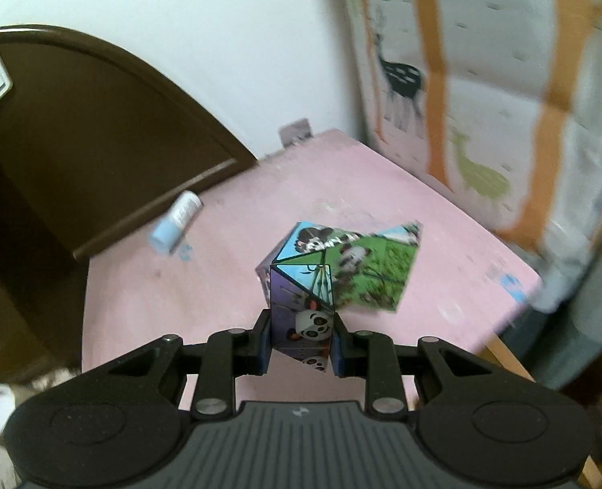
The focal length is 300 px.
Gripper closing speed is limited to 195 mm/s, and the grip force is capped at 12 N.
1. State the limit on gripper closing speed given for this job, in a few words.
195 mm/s
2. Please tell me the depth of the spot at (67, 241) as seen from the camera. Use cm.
approximately 36.5 cm
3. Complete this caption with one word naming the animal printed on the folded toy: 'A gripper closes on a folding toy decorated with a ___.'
Panda
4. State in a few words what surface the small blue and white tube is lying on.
The pink tabletop
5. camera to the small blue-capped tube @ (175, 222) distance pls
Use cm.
approximately 36.8 cm
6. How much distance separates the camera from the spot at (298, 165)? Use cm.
approximately 43.3 cm
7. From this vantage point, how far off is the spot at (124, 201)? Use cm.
approximately 38.5 cm
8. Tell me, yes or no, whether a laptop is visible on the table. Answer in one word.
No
